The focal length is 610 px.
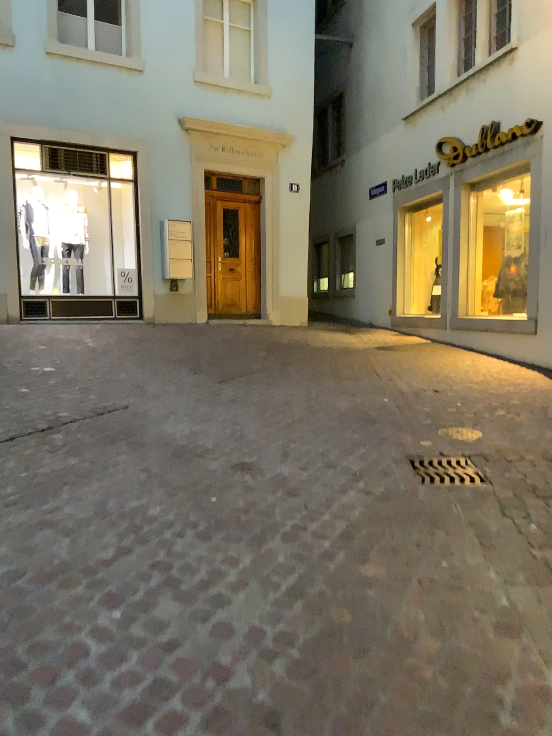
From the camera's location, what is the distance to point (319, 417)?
187 inches

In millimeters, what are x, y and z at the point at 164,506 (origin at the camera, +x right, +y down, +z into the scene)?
(-529, 697, 2906)

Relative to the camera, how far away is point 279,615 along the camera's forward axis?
2.06 metres

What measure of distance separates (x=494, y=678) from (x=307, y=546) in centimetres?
93

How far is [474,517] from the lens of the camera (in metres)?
2.91

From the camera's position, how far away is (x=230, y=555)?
97.3 inches

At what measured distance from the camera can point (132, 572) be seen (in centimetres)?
229

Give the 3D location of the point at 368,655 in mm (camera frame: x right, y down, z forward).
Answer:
(287, 910, 1875)

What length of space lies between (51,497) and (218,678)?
1497 mm

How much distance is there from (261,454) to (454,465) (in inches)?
45.8

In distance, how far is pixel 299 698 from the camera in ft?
5.55

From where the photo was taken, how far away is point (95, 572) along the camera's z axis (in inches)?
89.5

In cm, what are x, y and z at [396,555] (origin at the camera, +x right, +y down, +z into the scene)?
(51, 81, 253)

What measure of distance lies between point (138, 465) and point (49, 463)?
488 millimetres

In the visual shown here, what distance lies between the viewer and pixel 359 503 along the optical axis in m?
3.05

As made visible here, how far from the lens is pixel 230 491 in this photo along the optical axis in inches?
123

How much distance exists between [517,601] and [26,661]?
5.51 feet
